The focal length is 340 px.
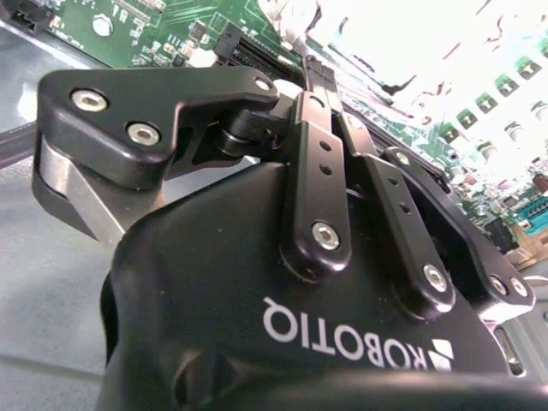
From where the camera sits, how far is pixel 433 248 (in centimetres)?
9.1

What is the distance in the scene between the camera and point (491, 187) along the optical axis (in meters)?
0.21

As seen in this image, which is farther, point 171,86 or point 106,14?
point 106,14

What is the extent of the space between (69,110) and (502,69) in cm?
17.8

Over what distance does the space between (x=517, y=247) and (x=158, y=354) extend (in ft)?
0.81

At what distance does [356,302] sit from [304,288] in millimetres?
13

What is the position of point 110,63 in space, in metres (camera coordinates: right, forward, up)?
(-0.072, 0.150, 0.061)

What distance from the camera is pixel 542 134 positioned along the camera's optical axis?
0.605ft

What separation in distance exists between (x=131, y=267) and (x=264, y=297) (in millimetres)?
25

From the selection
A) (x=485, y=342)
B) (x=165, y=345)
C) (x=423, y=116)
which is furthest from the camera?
(x=423, y=116)

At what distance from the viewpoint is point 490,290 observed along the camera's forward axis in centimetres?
9.5

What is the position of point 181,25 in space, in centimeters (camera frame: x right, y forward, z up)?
(-3.8, 14.1, 7.4)

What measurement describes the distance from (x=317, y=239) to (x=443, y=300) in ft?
0.11

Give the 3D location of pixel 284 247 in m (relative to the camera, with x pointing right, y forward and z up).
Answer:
(0.003, 0.075, -0.010)

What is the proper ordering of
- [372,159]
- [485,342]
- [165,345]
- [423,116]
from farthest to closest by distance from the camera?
[423,116], [372,159], [485,342], [165,345]

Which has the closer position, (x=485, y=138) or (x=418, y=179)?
(x=418, y=179)

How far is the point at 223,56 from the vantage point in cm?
13.8

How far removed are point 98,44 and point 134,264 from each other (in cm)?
12.6

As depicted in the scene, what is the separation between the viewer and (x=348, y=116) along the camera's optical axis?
14.2cm

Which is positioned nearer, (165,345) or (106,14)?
(165,345)

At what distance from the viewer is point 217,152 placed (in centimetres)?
13.2

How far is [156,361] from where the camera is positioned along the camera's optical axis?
5.3 cm

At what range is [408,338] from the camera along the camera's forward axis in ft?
0.24
